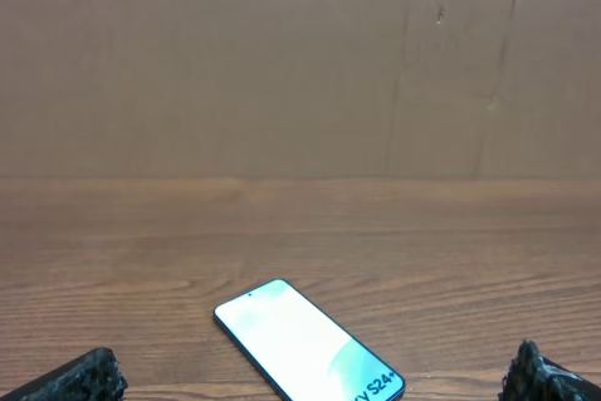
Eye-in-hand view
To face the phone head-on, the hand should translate 0.4 inches to the right and 6.1 inches down.
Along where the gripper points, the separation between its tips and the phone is 5.7 inches.
